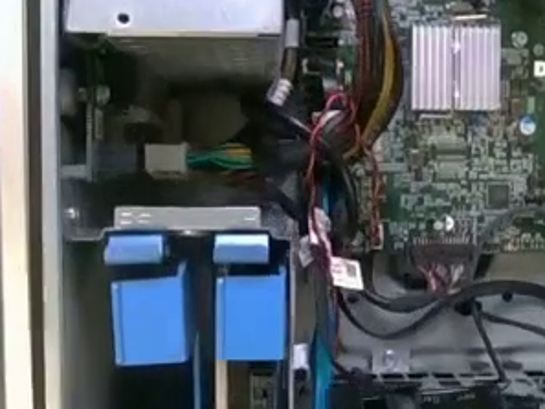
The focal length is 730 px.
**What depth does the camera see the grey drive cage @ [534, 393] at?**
33.1 centimetres

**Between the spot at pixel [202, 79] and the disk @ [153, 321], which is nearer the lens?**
the disk @ [153, 321]

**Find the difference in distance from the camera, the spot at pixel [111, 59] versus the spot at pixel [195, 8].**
3.5 centimetres

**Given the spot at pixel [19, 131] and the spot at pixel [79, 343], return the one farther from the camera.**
the spot at pixel [19, 131]

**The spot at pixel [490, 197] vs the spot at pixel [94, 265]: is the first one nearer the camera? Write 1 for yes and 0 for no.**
0

